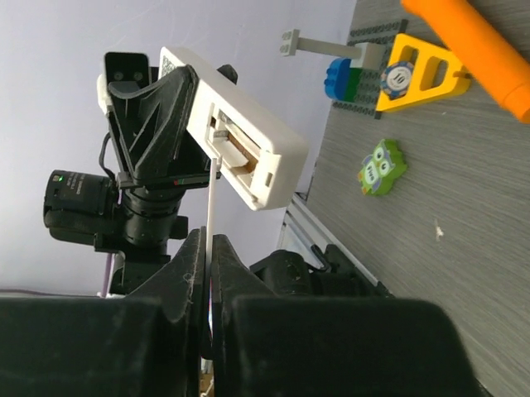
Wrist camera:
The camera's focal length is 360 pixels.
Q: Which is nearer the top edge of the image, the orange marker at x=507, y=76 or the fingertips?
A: The orange marker at x=507, y=76 is nearer the top of the image than the fingertips.
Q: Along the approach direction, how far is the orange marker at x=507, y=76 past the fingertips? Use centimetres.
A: Roughly 17.7 cm.
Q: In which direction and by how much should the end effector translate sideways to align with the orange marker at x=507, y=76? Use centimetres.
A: 23.7 cm right, roughly.
